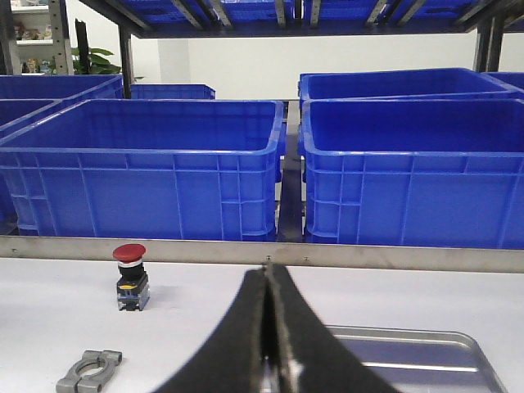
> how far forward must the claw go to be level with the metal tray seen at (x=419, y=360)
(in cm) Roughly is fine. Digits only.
22
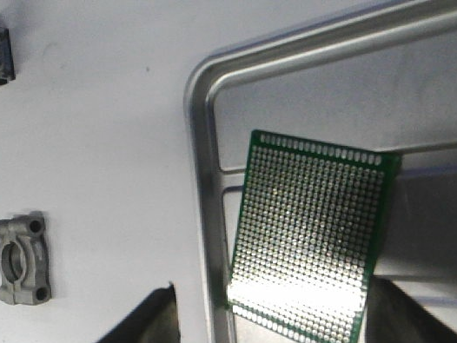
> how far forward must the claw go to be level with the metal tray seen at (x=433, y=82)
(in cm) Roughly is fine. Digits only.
5
